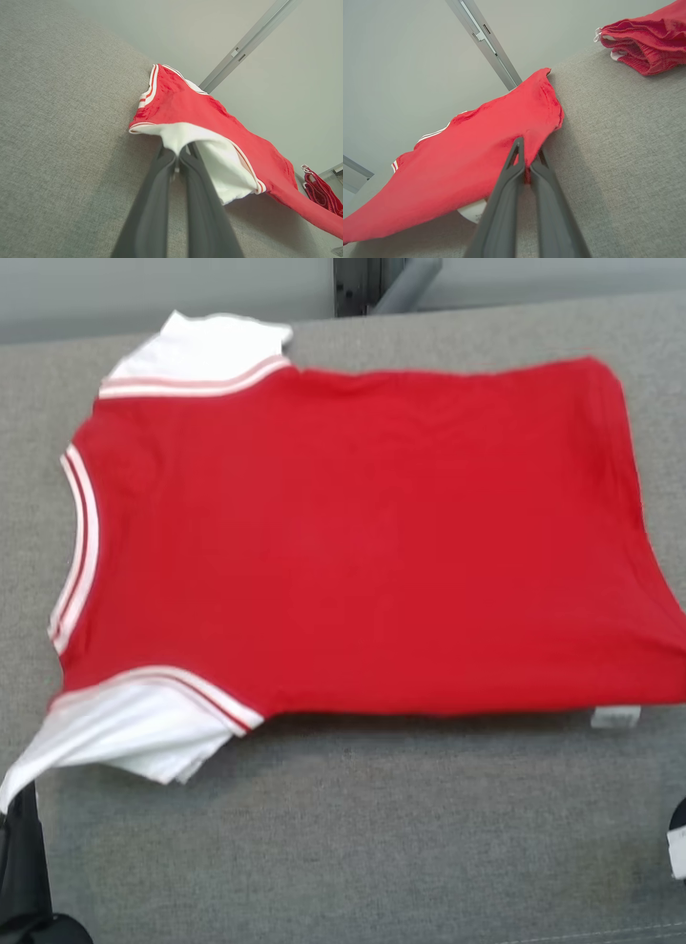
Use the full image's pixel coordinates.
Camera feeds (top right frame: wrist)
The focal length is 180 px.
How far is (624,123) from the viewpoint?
0.177m

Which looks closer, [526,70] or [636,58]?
[636,58]

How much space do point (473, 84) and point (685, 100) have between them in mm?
636

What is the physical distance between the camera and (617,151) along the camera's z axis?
0.531 feet

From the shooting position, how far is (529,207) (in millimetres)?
168

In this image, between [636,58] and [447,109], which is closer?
[636,58]

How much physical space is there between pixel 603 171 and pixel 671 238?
6.4 centimetres

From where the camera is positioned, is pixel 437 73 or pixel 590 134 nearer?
pixel 590 134

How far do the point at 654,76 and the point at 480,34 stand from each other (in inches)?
21.06

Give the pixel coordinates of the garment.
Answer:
(492, 150)

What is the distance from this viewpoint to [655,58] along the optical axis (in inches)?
6.87

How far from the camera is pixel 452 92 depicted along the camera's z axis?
2.290ft

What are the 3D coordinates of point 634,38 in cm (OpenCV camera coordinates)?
(13.5, -10.1, 18.8)

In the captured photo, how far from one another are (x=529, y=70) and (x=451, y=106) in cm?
34.9

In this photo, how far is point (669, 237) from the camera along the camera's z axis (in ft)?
0.352

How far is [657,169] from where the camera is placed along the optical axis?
135 millimetres

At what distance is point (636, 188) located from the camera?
0.440 ft

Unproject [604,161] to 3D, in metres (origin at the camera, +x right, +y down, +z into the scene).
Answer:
(0.084, 0.031, 0.162)

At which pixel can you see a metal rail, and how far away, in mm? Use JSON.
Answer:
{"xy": [485, 39], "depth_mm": 592}
